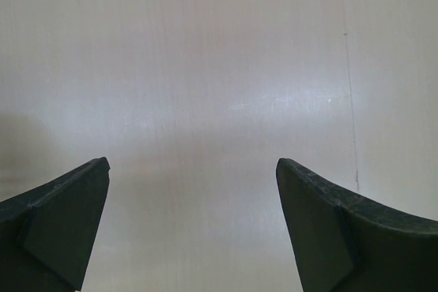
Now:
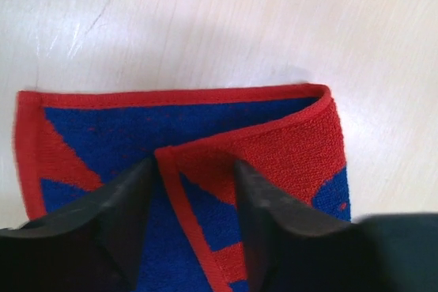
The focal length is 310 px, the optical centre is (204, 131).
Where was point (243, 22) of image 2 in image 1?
out of view
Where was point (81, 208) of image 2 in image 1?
on the gripper
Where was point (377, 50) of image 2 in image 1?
out of view
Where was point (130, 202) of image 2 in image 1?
on the gripper
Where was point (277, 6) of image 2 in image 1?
out of view
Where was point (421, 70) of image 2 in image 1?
out of view
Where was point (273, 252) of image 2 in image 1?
on the gripper
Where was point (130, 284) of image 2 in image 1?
on the gripper
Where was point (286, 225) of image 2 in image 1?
on the gripper
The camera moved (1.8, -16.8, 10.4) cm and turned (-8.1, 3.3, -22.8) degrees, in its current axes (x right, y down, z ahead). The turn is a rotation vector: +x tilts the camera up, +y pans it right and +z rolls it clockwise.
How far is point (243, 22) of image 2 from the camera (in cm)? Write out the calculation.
In image 1: out of view, so can't triangulate
Estimated depth ~ 14.3 cm
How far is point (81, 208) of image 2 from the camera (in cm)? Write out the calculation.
In image 1: it moves with the camera, so can't triangulate
Estimated depth ~ 8.7 cm
